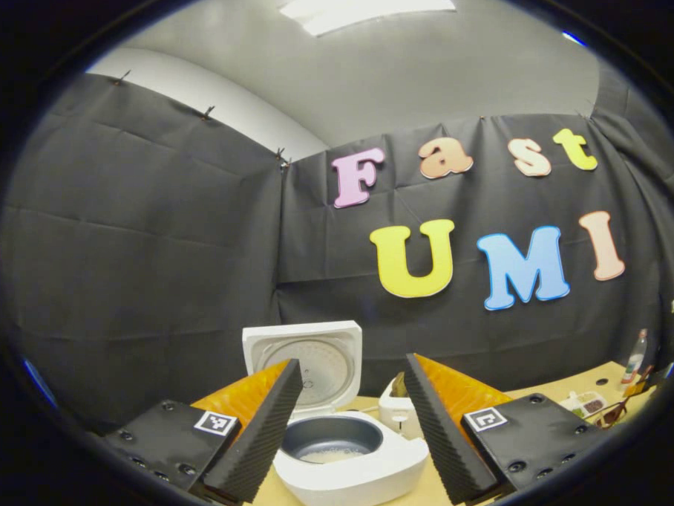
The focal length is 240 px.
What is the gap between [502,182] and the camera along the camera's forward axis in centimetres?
80.4

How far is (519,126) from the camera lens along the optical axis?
0.764 meters

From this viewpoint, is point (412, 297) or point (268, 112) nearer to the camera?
point (412, 297)

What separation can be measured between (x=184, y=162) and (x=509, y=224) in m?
1.454

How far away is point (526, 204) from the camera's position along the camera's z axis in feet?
2.399

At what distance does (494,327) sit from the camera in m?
0.718

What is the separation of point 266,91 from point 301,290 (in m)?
2.534

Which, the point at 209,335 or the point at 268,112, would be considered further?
the point at 268,112

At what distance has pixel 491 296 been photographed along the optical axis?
2.471 ft

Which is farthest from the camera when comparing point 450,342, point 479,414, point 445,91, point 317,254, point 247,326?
point 445,91

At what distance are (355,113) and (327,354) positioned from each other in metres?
2.901

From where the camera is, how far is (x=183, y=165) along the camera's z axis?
862 millimetres

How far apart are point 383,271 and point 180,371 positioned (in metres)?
0.994

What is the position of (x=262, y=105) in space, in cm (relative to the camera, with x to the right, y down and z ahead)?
(-88.1, -192.9, 213.4)

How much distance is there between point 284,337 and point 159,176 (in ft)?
2.974

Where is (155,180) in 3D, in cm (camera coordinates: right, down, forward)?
(-76.1, -34.6, 72.9)

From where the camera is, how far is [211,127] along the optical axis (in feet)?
3.290

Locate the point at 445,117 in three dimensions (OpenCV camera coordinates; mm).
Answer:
(1258, -1840, 2174)

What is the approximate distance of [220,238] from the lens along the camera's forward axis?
3.381ft

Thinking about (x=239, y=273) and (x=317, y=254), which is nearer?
(x=239, y=273)

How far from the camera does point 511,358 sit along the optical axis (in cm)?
64.3

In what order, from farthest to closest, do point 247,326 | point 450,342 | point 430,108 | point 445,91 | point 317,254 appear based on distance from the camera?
point 430,108 → point 445,91 → point 317,254 → point 247,326 → point 450,342

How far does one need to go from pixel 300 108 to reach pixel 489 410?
3.135 meters
